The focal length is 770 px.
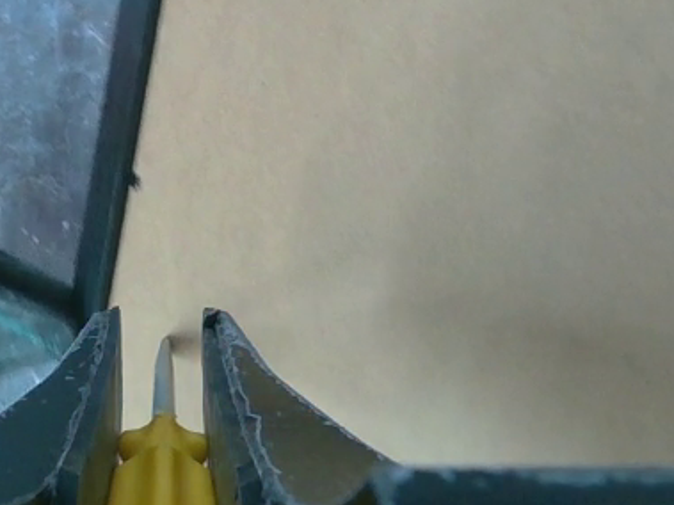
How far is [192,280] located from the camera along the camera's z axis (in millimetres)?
220

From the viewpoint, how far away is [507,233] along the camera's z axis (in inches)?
6.32

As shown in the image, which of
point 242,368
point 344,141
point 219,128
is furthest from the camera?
point 219,128

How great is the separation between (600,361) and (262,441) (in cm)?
8.5

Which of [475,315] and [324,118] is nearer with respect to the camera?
[475,315]

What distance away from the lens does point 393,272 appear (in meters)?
0.177

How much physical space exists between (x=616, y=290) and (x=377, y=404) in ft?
0.188

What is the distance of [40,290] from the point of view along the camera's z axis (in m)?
0.247

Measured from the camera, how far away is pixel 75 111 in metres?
0.298

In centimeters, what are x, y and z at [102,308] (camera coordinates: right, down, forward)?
(-7.7, 1.9, 24.4)

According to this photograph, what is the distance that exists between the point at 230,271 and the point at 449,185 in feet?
0.225

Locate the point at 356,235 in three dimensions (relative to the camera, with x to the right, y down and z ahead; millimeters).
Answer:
(4, -4, 184)

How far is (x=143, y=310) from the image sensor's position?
23.4 cm

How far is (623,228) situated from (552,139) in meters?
0.021

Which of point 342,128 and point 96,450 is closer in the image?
point 96,450

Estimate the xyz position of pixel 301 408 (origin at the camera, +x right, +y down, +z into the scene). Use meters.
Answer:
(-0.005, 0.019, 0.096)

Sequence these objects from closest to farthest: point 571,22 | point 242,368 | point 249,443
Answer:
point 249,443 → point 242,368 → point 571,22

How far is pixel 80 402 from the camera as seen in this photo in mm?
91

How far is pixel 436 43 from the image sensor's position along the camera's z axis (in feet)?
0.561

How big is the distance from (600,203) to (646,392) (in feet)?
0.110

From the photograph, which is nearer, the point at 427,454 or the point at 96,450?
the point at 96,450

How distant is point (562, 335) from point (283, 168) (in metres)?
0.079

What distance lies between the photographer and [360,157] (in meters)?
0.183
